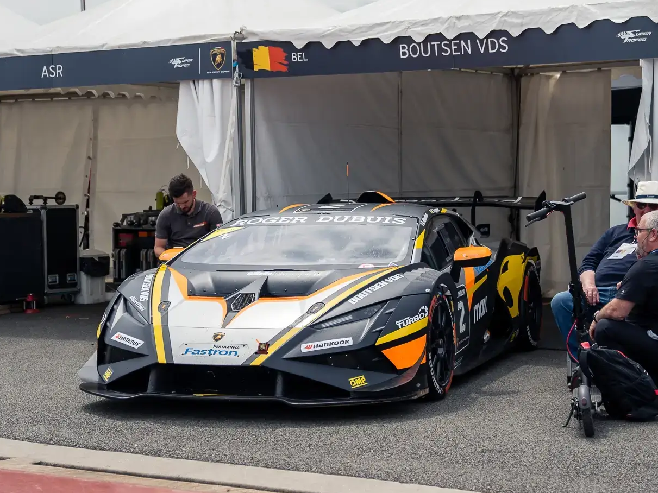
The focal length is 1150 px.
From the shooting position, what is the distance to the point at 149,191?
17343 mm

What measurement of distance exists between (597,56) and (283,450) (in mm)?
4654

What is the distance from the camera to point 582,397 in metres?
6.37

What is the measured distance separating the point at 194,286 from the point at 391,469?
90.3 inches

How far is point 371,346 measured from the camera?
6.81 m

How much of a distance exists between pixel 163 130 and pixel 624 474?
41.5 feet

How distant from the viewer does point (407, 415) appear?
23.0 ft

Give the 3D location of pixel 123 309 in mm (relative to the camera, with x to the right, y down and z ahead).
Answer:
(-1316, 403, 7392)

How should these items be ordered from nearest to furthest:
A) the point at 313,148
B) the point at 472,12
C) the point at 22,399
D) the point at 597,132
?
the point at 22,399, the point at 472,12, the point at 313,148, the point at 597,132

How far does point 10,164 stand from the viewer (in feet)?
59.3

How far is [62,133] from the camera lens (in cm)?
1785

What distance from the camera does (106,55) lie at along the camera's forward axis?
37.4ft

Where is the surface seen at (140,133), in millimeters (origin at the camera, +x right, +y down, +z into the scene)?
(-2837, -1697, 17388)

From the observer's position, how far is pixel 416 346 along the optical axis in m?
7.01

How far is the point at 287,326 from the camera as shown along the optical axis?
22.5 ft

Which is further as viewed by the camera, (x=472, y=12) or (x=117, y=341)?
(x=472, y=12)

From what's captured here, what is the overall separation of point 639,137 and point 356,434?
4146 mm

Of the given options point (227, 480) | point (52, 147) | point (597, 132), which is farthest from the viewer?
point (52, 147)

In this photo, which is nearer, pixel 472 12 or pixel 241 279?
pixel 241 279

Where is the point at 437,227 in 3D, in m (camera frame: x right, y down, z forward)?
(0.82, -0.14, 8.65)

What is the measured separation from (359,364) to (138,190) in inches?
440

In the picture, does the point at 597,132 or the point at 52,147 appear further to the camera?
the point at 52,147

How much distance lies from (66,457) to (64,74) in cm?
634
